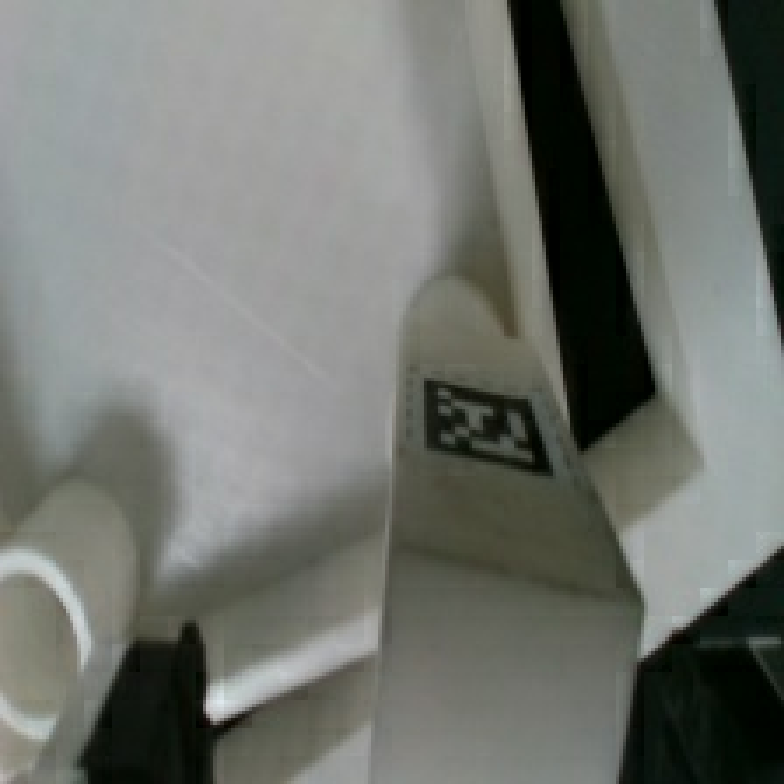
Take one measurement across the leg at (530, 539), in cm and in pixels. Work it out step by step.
Real size ~ 3.1 cm
Opposite edges: (389, 528), (619, 546)
Size in pixels = sqrt((619 - 389)**2 + (546 - 528)**2) = 231 px
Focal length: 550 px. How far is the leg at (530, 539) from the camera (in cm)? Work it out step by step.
Depth = focal length * real size / size in pixels = 550 * 3.1 / 231 = 7.4 cm
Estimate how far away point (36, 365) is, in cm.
15.6
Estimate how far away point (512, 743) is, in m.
0.072
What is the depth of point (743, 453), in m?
0.127
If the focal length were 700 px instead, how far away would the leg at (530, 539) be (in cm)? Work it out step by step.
Depth = focal length * real size / size in pixels = 700 * 3.1 / 231 = 9.4 cm
